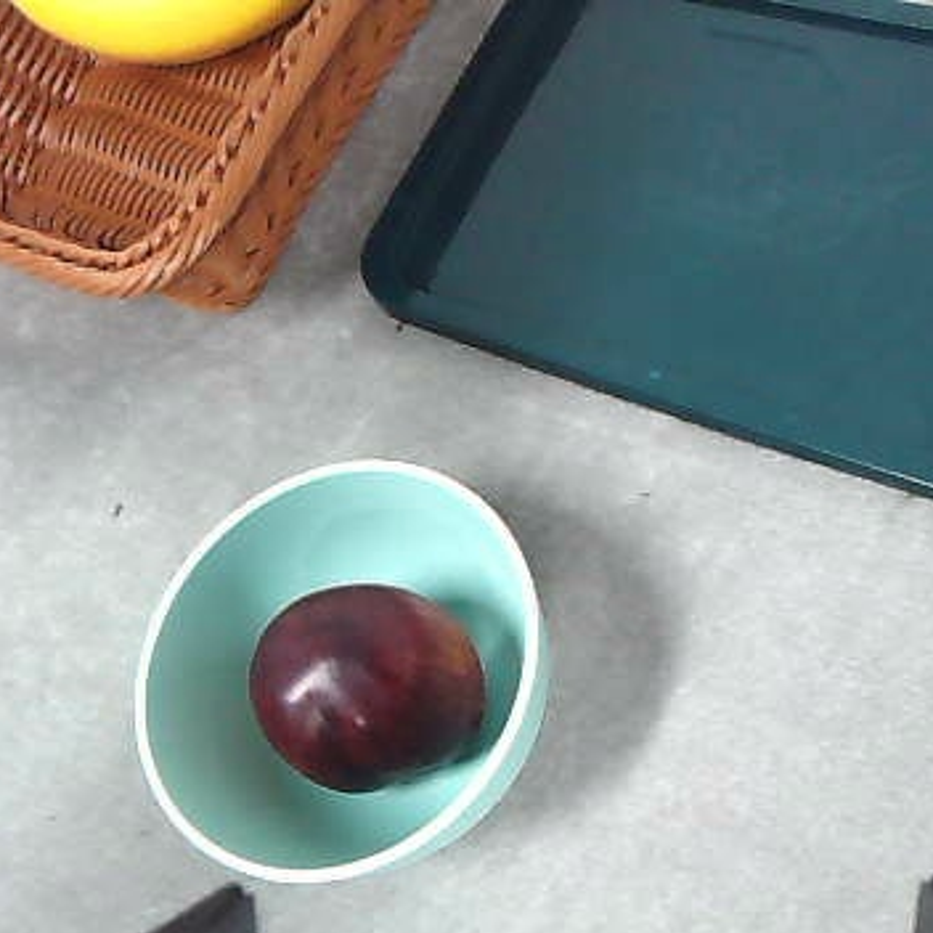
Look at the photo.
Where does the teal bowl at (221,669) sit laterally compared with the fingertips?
About 11.2 cm to the left, I think.
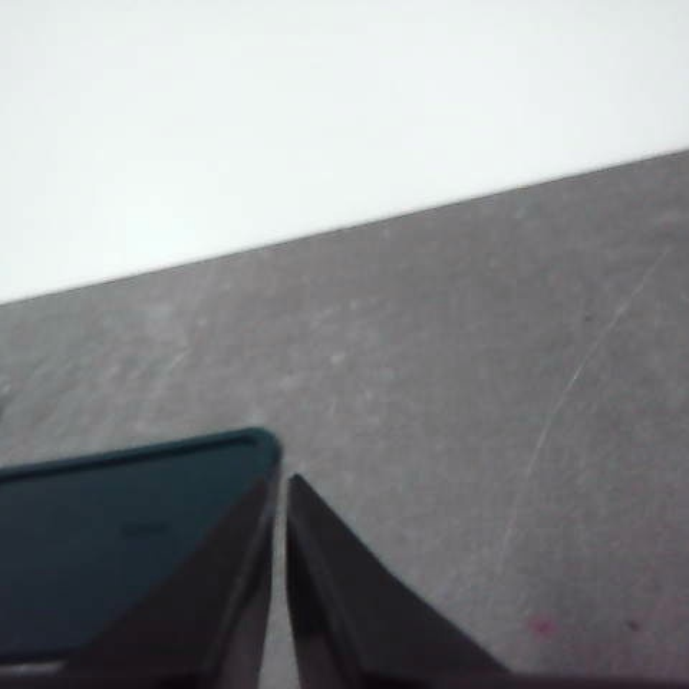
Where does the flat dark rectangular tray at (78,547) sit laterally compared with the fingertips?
About 12.5 cm to the left, I think.
